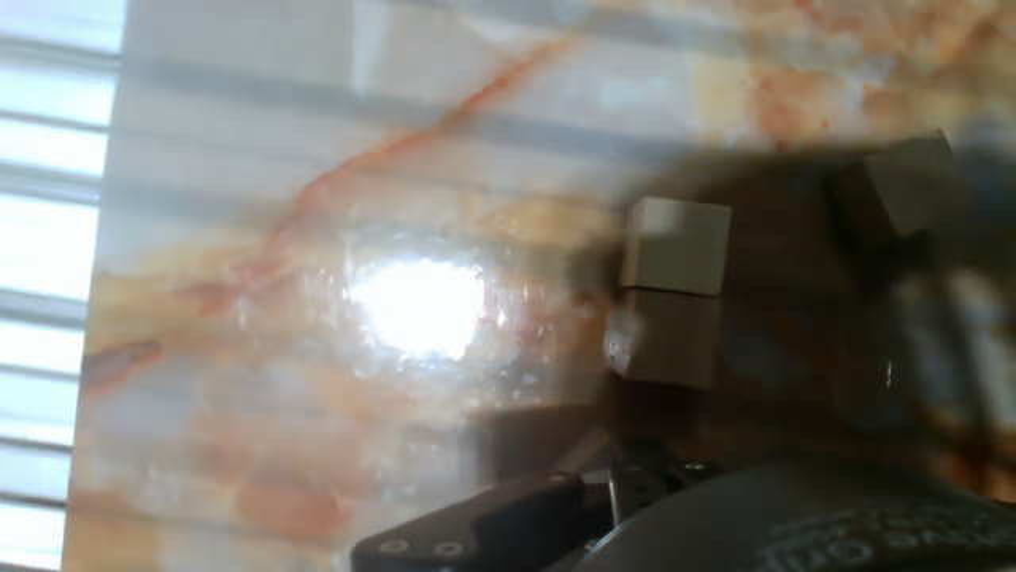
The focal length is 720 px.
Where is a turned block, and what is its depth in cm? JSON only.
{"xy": [672, 348], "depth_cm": 23.7}
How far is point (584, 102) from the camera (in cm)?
26.8
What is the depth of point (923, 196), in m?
0.239
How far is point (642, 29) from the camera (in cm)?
26.9
